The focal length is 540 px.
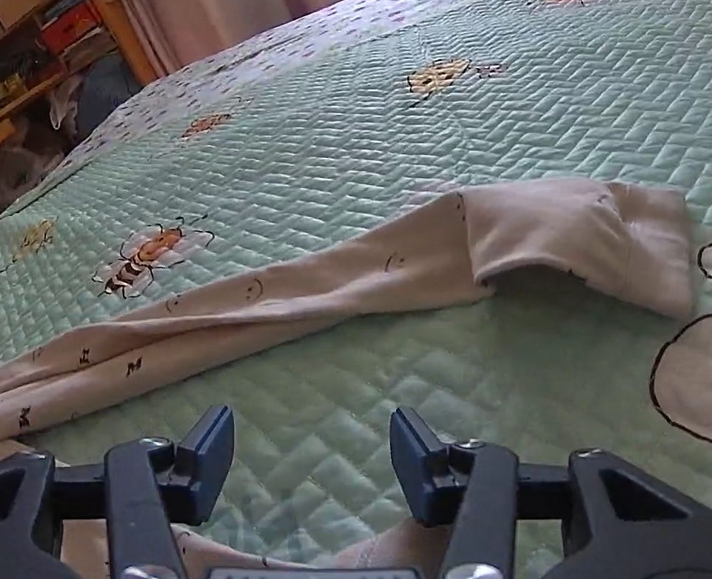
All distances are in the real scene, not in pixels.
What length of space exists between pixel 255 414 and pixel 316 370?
34mm

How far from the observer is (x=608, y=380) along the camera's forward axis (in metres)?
0.18

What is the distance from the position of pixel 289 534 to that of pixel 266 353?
109mm

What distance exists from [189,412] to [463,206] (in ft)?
0.55

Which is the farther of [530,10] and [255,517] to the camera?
[530,10]

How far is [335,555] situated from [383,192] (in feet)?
0.83

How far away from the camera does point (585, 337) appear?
20.3cm

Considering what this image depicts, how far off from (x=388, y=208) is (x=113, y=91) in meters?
2.19

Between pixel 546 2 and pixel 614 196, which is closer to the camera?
pixel 614 196

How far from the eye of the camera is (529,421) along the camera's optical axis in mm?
185

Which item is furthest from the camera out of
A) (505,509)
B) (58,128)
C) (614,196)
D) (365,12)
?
(58,128)

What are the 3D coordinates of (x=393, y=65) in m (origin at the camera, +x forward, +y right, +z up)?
(0.633, 0.049, 0.272)

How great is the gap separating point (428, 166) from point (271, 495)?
25.2cm

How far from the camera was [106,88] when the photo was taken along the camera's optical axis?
6.836ft

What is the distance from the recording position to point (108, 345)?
31.5cm

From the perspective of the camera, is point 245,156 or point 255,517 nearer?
point 255,517

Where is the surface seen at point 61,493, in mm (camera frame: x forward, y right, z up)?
(78, -49, -34)

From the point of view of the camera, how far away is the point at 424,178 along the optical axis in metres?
0.36

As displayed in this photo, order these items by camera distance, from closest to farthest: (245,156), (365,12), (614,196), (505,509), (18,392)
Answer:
(505,509) → (614,196) → (18,392) → (245,156) → (365,12)

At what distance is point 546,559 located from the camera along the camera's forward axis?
0.13 m

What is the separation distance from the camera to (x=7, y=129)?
1.70 metres

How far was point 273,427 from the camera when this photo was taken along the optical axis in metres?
0.23

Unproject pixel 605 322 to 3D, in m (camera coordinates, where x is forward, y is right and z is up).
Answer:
(0.205, 0.100, -0.013)
